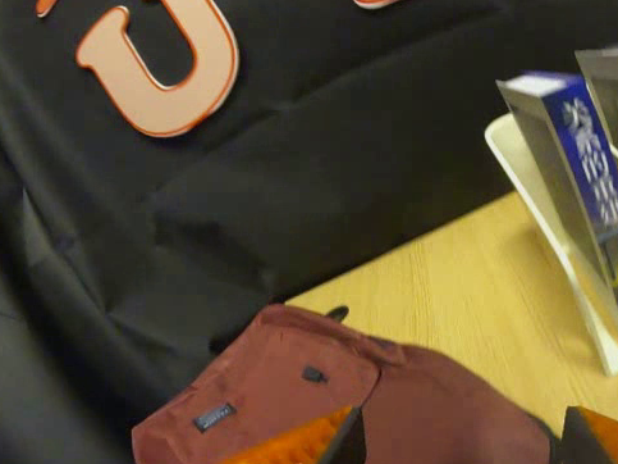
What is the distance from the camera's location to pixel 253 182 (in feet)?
2.13

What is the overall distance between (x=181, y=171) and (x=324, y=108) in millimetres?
264

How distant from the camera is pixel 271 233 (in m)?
0.70

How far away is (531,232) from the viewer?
501mm

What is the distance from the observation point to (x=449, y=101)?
53.2 centimetres

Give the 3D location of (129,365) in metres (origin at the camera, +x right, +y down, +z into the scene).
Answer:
(-0.339, 0.251, 0.651)

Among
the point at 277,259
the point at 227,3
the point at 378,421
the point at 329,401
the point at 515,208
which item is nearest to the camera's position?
the point at 378,421

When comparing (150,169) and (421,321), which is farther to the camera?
(150,169)

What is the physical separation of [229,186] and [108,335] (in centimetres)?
36.4

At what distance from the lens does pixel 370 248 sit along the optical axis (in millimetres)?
703

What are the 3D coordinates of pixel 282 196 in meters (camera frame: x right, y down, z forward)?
(-0.045, -0.063, 0.658)

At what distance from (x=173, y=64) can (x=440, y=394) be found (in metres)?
0.59

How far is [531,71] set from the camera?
1.577 ft

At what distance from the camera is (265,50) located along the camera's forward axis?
20.57 inches

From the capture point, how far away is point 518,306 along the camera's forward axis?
0.40 meters

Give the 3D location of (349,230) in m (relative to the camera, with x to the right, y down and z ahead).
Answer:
(0.068, -0.004, 0.684)

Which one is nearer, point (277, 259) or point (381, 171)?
point (381, 171)

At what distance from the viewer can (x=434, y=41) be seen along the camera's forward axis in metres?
0.48

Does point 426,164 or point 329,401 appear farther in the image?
point 426,164

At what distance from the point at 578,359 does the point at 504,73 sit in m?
0.44

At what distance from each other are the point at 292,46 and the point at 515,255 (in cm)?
44.4

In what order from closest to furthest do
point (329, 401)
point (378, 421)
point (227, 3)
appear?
point (378, 421) < point (329, 401) < point (227, 3)

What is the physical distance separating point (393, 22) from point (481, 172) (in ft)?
0.98
